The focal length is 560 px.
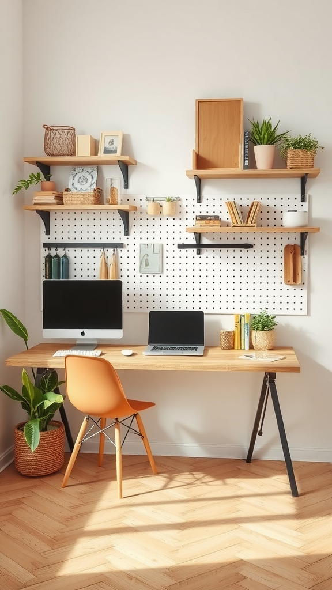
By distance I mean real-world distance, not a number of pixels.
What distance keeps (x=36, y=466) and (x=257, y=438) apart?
139 centimetres

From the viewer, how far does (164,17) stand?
3.54 metres

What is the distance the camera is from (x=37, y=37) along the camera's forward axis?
367 cm

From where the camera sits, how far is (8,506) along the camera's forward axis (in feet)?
9.74

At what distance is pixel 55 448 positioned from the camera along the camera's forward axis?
11.1ft

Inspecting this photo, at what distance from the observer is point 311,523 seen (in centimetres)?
278

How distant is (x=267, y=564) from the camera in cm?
241

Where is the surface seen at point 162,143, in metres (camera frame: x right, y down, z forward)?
(-0.02, -0.97, 3.60)

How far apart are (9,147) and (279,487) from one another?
2607mm

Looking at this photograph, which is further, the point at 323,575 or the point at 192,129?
the point at 192,129

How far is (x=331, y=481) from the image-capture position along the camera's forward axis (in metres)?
3.28

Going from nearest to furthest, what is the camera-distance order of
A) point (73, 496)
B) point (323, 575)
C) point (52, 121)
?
point (323, 575), point (73, 496), point (52, 121)

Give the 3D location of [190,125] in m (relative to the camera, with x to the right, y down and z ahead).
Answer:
(0.15, -1.07, 3.57)

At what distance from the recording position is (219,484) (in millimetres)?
3254

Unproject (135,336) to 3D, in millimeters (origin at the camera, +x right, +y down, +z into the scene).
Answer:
(-202, 274, 3697)

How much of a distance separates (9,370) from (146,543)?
153 cm

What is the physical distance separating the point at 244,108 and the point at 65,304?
5.39 feet

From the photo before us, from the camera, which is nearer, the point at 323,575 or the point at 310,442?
the point at 323,575

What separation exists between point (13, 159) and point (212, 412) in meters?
2.06

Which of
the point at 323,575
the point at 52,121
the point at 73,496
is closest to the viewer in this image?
the point at 323,575

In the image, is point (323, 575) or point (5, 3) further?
point (5, 3)

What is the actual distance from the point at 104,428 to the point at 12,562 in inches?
39.3

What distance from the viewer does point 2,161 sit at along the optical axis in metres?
3.44
